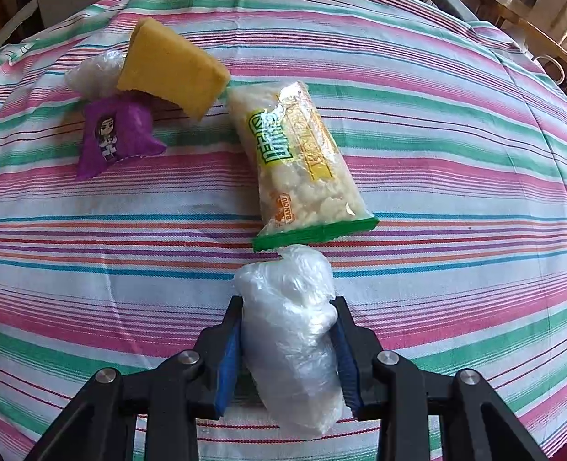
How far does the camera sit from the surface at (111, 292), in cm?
12.0

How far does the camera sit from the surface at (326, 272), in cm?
10.3

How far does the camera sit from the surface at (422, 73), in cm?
19.6

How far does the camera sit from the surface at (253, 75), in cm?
17.8

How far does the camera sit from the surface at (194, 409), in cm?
6.3

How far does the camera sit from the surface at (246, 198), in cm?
14.4

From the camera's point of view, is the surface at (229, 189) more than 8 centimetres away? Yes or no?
Yes

